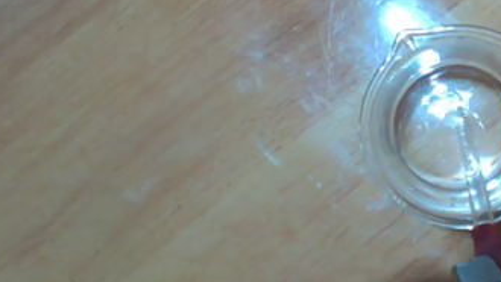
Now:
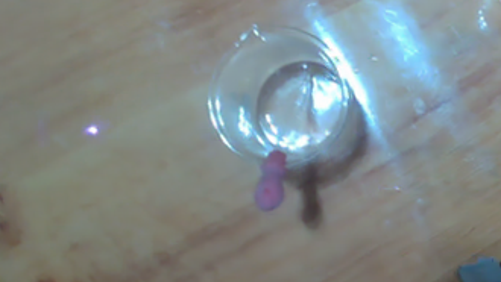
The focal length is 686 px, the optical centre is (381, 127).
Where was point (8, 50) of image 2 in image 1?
[69, 126]
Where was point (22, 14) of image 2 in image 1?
[76, 77]
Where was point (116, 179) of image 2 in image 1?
[234, 262]
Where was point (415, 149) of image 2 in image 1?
out of view
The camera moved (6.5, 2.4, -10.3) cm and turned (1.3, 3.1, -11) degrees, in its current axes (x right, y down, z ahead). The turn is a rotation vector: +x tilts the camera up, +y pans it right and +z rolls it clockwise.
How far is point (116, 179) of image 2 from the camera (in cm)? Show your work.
Same point in image 1: (234, 262)
Lens distortion: small
Without the rotation = (234, 262) rotated by (-1.3, -3.1, 11) degrees = (169, 245)
Disparity in y = 245 - 179 = 66 px
Pixels from centre = 245 - 127 = 118 px
Depth = (focal length * move down - pixels from centre * move ahead) / disparity = (686 * 2.4 - 118 * (-10.3)) / 66 = (1646.4 - (-1215.4)) / 66 = 2861.8 / 66 = 43.4 cm
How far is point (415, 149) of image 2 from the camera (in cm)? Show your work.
Same point in image 1: out of view, so can't triangulate
Depth by eye ≈ 43.1 cm
